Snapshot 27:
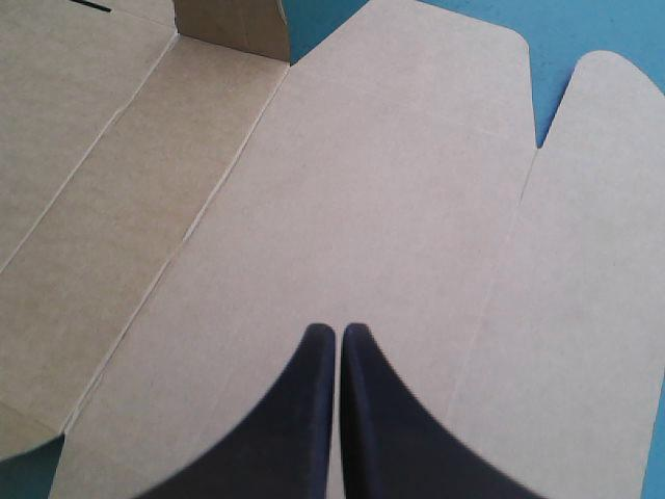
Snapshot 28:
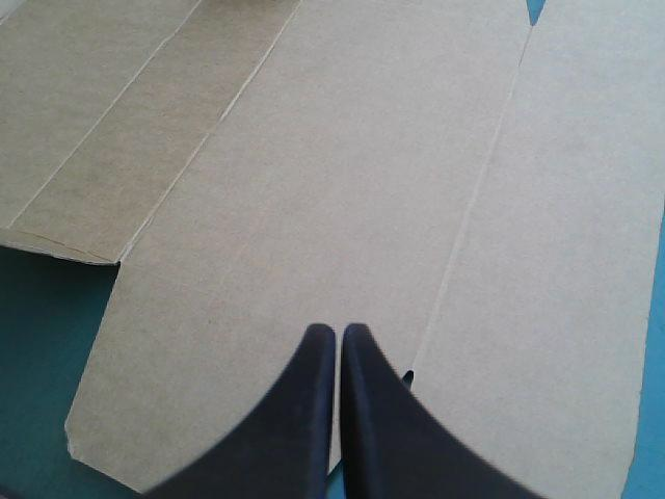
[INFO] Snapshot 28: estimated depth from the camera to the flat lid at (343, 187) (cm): 32.4
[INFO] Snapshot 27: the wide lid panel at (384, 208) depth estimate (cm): 33.1
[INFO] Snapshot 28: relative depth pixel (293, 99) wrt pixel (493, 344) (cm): 10.9
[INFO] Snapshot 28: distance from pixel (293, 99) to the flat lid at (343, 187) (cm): 8.9
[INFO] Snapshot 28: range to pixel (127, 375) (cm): 27.6
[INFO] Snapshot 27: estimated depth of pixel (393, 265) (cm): 31.4
